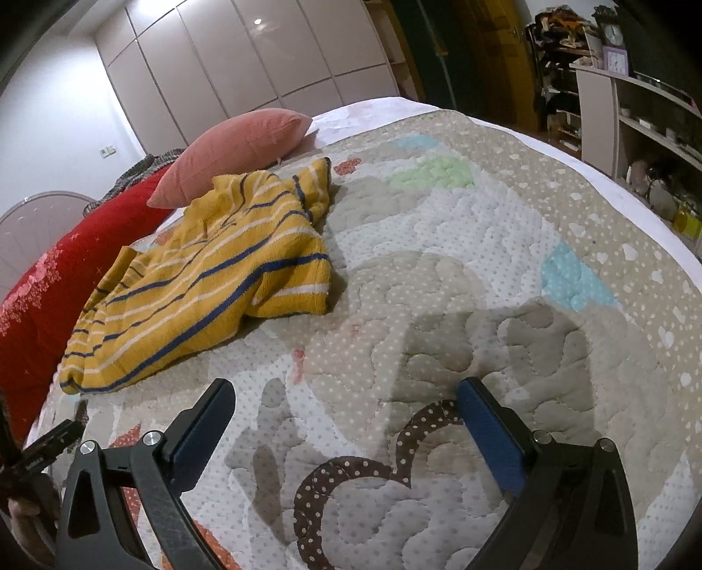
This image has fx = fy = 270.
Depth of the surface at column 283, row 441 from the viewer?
0.121 meters
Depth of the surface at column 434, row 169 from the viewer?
0.274 meters
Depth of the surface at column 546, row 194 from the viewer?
0.184 meters
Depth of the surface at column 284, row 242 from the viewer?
0.171 meters
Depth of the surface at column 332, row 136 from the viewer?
0.613 meters
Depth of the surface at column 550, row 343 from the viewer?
0.108 meters
